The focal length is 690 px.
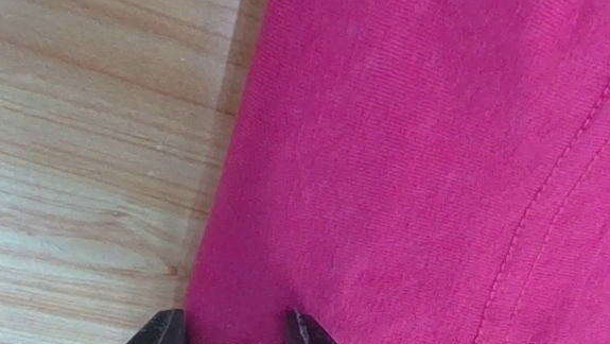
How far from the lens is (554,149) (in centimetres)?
15.6

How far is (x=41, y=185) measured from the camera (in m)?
0.137

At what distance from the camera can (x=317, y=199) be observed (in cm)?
14.9

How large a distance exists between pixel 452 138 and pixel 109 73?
0.238 feet

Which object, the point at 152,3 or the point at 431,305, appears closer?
the point at 152,3

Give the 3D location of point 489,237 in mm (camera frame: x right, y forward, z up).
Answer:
(42, 161, -15)

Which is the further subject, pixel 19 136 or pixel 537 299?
pixel 537 299

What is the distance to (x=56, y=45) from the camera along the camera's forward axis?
130 mm

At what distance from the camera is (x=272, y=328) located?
156mm

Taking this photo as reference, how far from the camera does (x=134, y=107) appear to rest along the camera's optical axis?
0.137m

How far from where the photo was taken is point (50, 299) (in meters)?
0.145

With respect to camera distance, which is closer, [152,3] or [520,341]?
[152,3]

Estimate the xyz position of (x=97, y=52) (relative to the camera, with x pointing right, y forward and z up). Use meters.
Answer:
(-0.040, 0.132, 0.023)

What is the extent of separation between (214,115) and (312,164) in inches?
0.91

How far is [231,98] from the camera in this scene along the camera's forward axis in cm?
14.1

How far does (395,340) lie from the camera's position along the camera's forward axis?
164mm

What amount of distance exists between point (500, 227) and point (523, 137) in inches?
0.83

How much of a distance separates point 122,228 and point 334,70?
0.055 m

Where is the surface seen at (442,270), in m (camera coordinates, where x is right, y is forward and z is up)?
(0.032, 0.161, -0.023)

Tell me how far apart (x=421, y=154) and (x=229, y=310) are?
0.054 metres

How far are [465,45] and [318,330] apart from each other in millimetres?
65

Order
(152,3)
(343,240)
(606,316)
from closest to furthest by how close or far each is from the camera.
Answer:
(152,3), (343,240), (606,316)

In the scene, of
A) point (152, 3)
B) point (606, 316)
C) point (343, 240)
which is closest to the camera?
point (152, 3)
